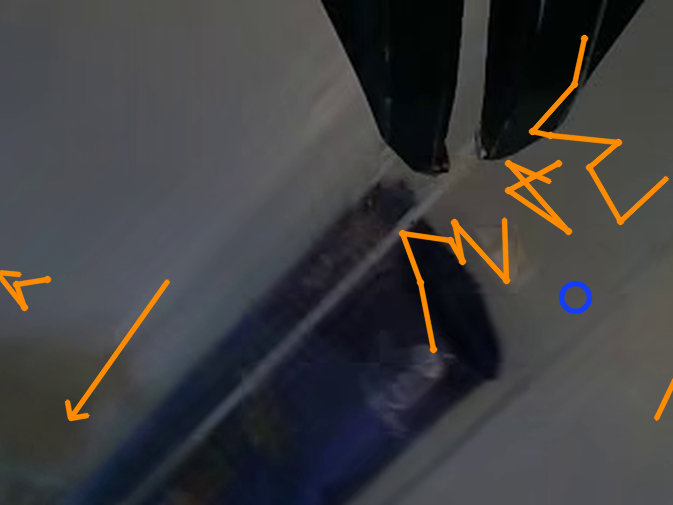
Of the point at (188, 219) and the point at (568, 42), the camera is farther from the point at (188, 219).
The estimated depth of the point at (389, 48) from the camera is 3.1 in.
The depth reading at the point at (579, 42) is 3.1 in.
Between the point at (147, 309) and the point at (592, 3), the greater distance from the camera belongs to the point at (147, 309).
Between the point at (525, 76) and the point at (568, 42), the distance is 0.2 in.
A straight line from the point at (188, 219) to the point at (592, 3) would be 7.2 in long.
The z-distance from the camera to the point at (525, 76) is 3.3 in.
